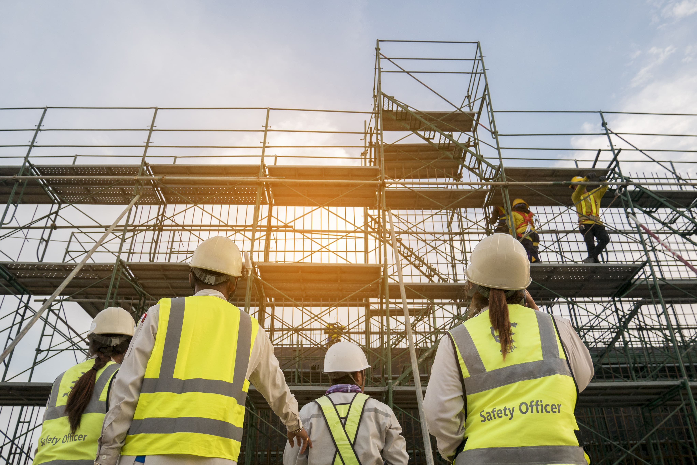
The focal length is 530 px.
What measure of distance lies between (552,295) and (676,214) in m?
4.48

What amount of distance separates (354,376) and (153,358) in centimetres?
226

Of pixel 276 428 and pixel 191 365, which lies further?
pixel 276 428

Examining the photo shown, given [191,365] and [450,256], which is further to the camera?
[450,256]

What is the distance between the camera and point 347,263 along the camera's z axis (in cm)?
1097

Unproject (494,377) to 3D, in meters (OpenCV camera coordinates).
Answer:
(0.62, 0.62, 2.27)

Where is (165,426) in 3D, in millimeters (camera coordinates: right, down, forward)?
(-854, 904, 2469)

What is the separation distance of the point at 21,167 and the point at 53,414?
11.2 m

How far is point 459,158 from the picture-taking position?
1382cm

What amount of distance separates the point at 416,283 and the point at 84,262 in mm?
6217

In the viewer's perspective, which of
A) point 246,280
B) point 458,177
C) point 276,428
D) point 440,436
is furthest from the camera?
point 458,177

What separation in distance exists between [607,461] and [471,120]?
883 centimetres

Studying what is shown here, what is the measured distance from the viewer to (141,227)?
13.6m

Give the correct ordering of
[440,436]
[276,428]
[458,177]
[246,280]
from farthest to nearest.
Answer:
[458,177] > [246,280] > [276,428] > [440,436]

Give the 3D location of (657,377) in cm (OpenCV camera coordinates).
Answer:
(637, 300, 1101)

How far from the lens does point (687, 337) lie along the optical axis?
583 inches

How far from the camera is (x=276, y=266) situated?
1086cm

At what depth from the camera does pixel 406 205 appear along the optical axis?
1348 centimetres

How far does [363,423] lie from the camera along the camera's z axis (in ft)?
12.8

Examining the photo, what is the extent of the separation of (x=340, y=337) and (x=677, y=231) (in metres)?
8.59

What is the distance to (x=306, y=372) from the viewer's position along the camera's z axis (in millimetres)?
12366

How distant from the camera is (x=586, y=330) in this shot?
41.5ft

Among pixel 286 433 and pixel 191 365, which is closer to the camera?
pixel 191 365
